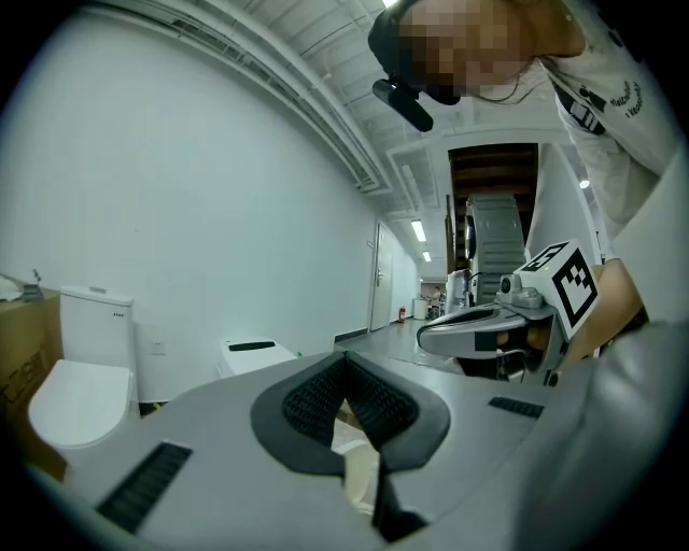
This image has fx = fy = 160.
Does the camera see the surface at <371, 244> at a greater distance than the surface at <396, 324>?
No
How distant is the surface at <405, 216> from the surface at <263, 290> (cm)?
312 centimeters
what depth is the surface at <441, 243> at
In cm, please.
440 centimeters
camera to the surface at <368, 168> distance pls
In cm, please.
194 centimeters
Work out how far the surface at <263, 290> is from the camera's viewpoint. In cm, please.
118 centimeters
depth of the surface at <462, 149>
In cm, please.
153 centimeters
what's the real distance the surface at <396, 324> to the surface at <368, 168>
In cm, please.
333 centimeters
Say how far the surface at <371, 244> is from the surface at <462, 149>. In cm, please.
199 centimeters
